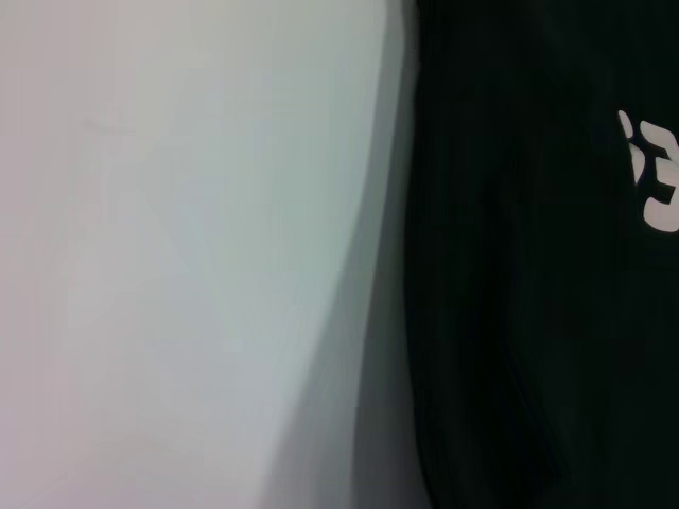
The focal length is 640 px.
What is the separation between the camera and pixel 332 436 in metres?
0.179

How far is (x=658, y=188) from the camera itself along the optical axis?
30.0cm

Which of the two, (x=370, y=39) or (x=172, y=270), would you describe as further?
(x=370, y=39)

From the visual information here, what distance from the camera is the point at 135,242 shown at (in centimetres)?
15.3

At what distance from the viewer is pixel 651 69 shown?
31.7cm

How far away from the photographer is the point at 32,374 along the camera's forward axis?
0.445 ft

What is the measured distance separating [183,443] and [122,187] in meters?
0.062

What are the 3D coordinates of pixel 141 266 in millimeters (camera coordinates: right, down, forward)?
(-45, 2, 153)

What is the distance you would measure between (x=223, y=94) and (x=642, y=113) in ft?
0.728

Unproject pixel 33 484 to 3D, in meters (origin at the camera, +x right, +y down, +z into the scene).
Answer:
(-0.061, 0.046, 0.133)

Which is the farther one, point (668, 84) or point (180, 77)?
point (668, 84)

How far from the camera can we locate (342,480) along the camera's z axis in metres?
0.179

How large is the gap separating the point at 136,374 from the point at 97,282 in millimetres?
23

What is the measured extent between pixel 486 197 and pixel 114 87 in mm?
114

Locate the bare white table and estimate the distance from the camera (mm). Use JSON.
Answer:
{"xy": [159, 265], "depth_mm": 155}

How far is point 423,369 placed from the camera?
19.7 centimetres

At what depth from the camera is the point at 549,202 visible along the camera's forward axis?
22.8cm
